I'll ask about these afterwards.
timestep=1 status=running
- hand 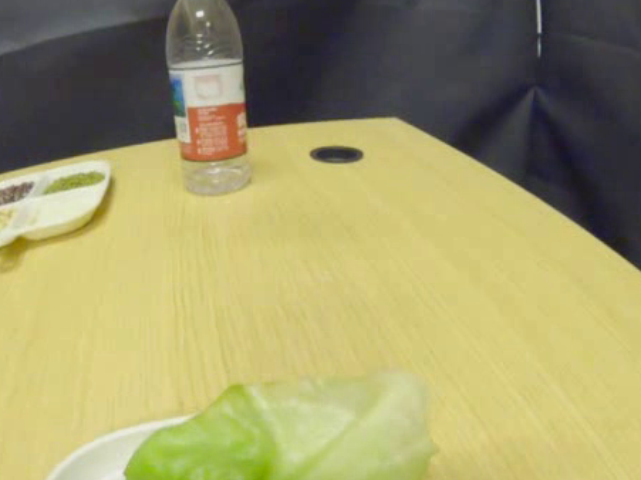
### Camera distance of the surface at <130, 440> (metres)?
0.159 m

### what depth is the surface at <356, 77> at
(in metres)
0.741 m

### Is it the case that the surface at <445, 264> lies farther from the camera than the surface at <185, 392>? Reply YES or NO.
YES

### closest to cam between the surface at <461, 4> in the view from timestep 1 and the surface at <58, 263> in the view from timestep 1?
The surface at <58, 263> in the view from timestep 1

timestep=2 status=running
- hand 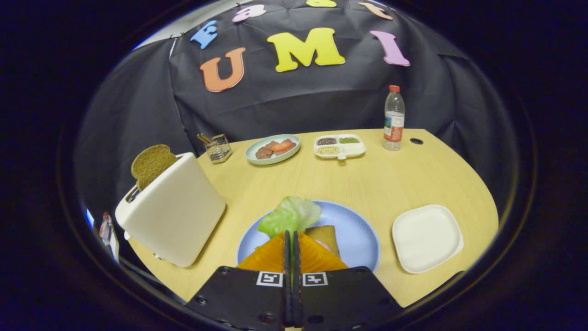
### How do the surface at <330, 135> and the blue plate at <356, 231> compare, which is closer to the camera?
The blue plate at <356, 231>

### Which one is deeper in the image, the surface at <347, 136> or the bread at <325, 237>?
The surface at <347, 136>

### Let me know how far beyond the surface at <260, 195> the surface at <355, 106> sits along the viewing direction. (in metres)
0.312 m

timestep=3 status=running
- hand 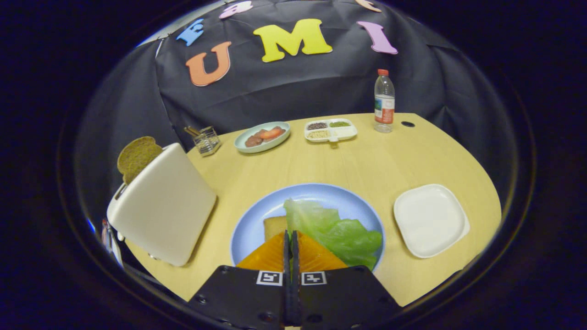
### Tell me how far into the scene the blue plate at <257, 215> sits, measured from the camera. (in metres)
0.210 m

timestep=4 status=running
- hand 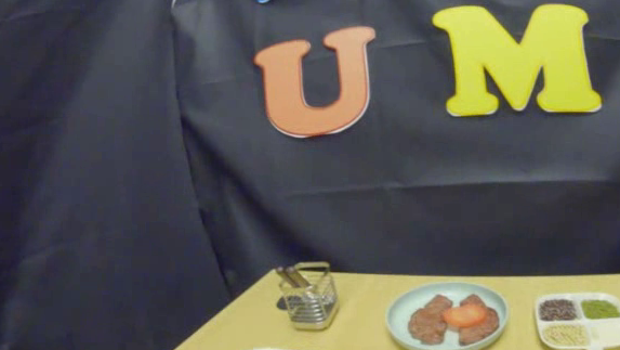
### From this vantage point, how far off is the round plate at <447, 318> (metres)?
0.468 m

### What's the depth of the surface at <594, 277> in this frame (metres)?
0.490 m

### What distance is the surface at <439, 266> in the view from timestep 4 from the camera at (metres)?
0.763 m

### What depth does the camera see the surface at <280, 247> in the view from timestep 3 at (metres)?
0.104 m

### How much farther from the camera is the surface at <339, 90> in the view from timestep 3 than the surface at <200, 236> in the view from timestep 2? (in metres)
0.417 m

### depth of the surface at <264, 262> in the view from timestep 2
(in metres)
0.080 m

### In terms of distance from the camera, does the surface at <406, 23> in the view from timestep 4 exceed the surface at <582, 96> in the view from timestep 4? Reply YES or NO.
YES

